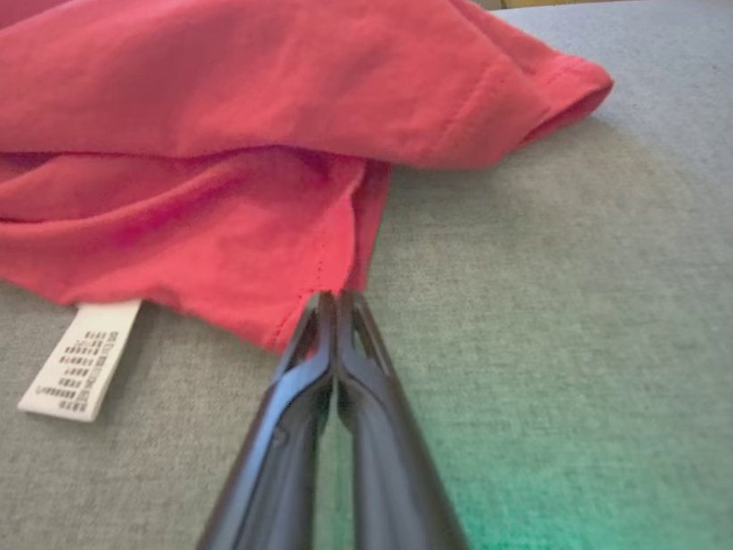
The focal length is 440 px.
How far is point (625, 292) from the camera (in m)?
0.141
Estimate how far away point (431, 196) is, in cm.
17.2
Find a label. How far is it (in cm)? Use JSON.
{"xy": [81, 359], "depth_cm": 13.3}
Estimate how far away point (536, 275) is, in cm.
14.8
